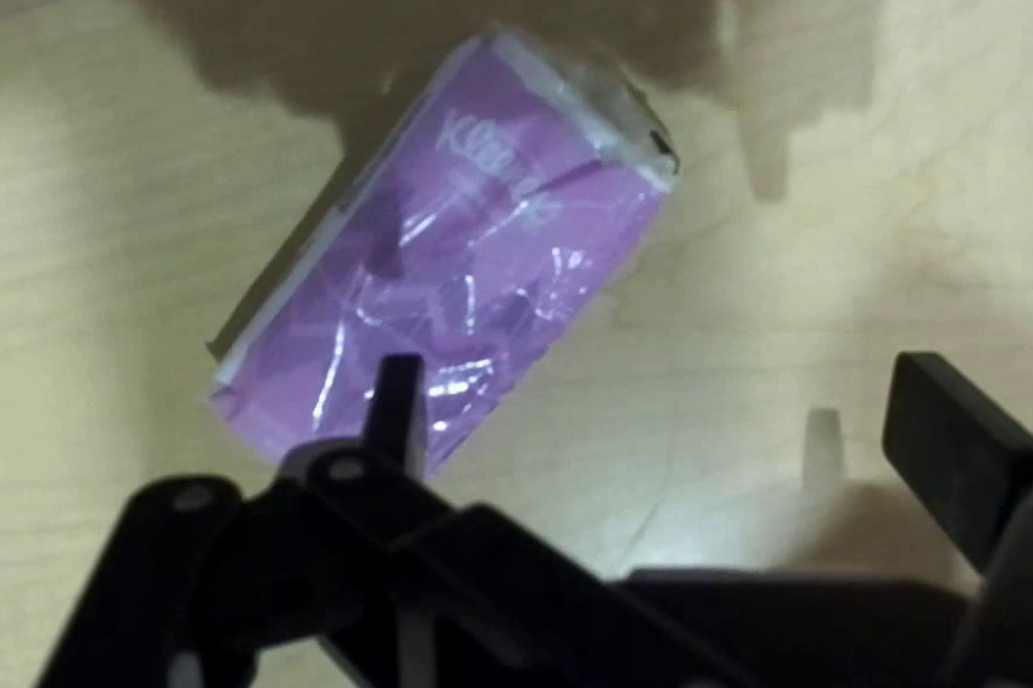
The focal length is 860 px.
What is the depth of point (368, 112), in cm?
20.6
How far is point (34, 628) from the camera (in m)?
0.237
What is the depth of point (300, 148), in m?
0.208
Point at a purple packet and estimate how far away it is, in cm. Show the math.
Location: (461, 241)
Edge pixels: (265, 458), (612, 69)
Size in the image = sqrt((612 - 265)^2 + (458 - 69)^2) = 521 px
Real size ≈ 12.3 cm
Distance = focal length * real size / size in the image = 860 * 12.3 / 521 = 20.3 cm
